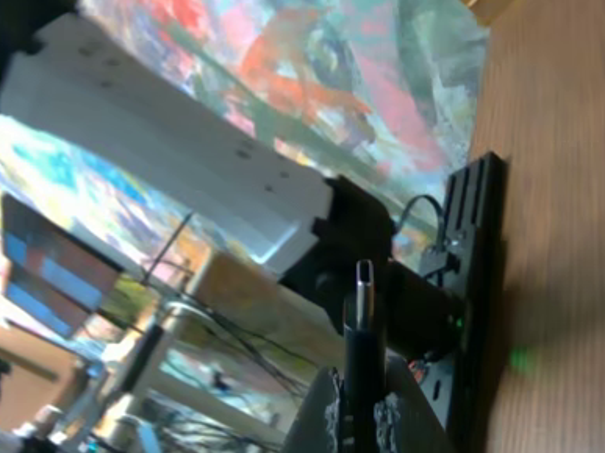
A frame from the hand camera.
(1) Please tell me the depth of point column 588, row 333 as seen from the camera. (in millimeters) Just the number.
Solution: 311
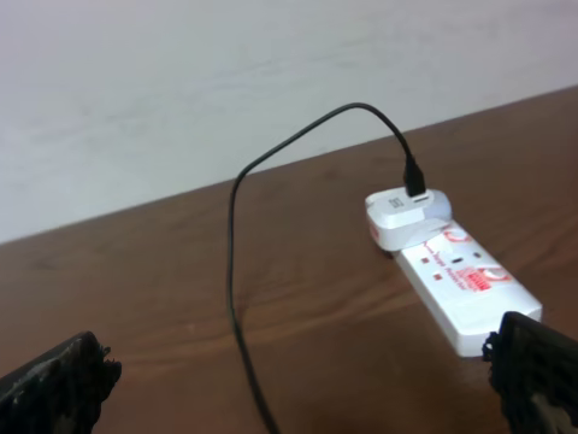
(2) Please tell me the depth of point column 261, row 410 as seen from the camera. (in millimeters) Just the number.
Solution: 271
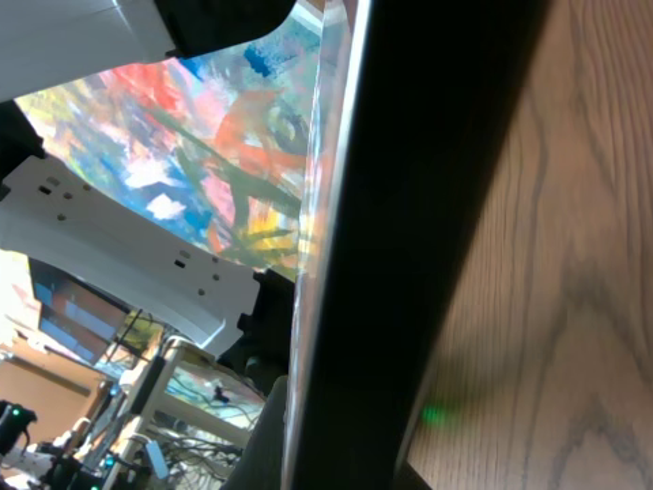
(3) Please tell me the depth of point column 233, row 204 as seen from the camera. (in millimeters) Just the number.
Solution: 1220
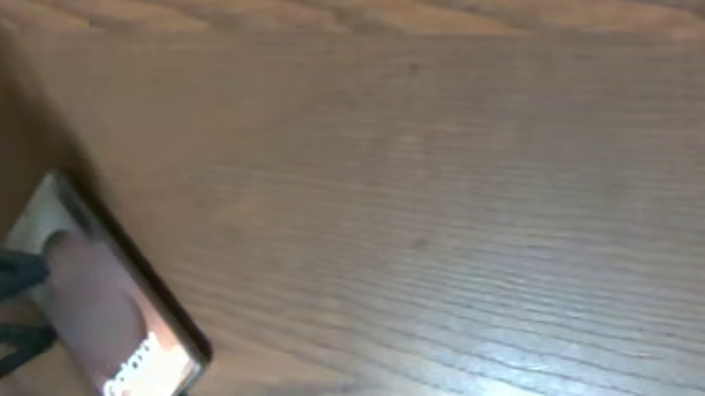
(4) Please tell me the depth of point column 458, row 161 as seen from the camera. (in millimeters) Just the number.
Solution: 317
